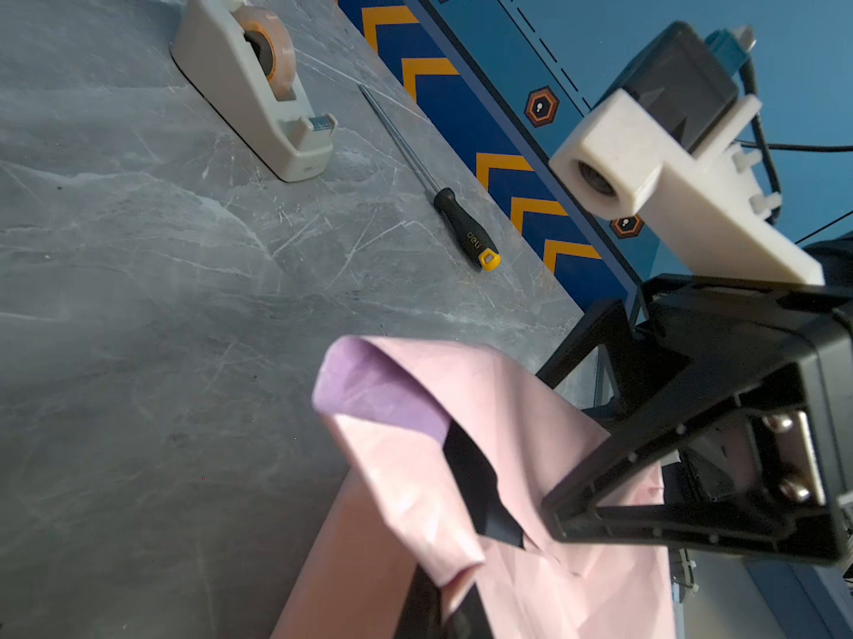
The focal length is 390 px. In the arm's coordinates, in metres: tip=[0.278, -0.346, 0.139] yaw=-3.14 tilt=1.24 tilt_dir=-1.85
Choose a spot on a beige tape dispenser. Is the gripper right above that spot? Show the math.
Beige tape dispenser: at (230, 49)
Spot straight below the gripper: (253, 618)
Gap right in the image ≈ -0.116 m
Gap up in the image ≈ 0.289 m
Image right, in the arm's axes = (cos(yaw), sin(yaw)) = (cos(-3.14), sin(-3.14)) = (-1.000, -0.002)
Image up, in the arm's axes = (-sin(yaw), cos(yaw)) = (0.002, -1.000)
Move = gap right × image right + gap up × image up = -0.116 × (-1.000, -0.002) + 0.289 × (0.002, -1.000) = (0.117, -0.289) m
Target = tip + move = (0.278, -0.346) + (0.117, -0.289) = (0.395, -0.635) m
Length of the move = √(0.117² + (-0.289)²) = 0.312 m
Lined up (within 0.02 m)? 0.312 ≥ 0.02, so no
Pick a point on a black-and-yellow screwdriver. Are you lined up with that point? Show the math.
Black-and-yellow screwdriver: at (475, 241)
Spot straight below the gripper: (253, 618)
Gap right in the image ≈ 0.131 m
Gap up in the image ≈ 0.320 m
Image right, in the arm's axes = (cos(yaw), sin(yaw)) = (cos(-3.14), sin(-3.14)) = (-1.000, -0.002)
Image up, in the arm's axes = (-sin(yaw), cos(yaw)) = (0.002, -1.000)
Move = gap right × image right + gap up × image up = 0.131 × (-1.000, -0.002) + 0.320 × (0.002, -1.000) = (-0.130, -0.320) m
Target = tip + move = (0.278, -0.346) + (-0.130, -0.320) = (0.148, -0.666) m
Length of the move = √((-0.130)² + (-0.320)²) = 0.345 m
Lined up (within 0.02 m)? 0.345 ≥ 0.02, so no
